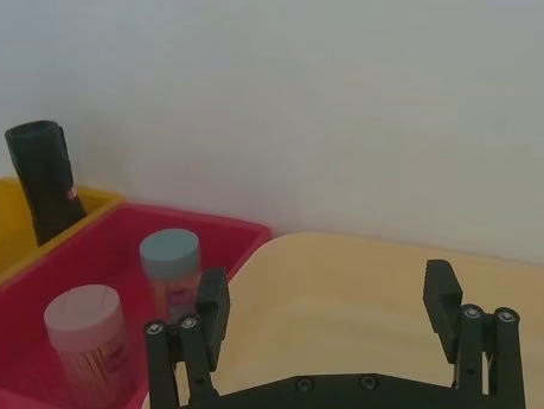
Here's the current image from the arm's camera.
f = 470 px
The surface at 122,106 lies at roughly 47.4 cm from the camera.
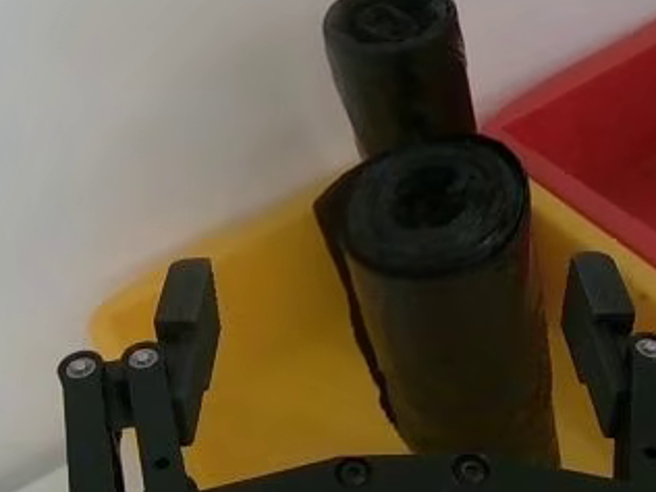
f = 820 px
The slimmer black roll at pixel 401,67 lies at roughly 24.8 cm from the camera.
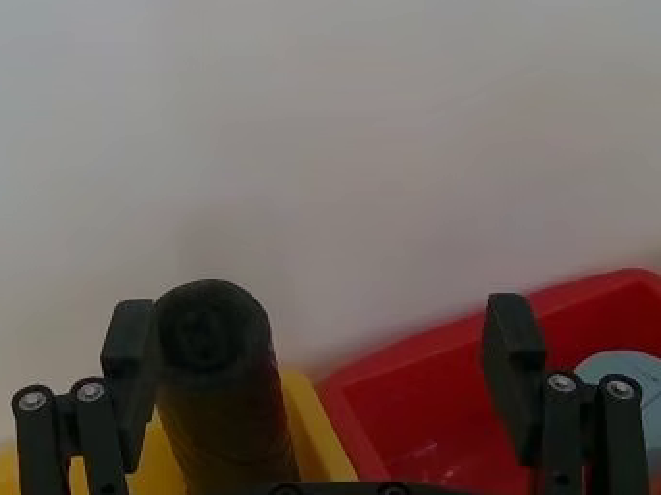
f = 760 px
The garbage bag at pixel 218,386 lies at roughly 22.6 cm from the camera.
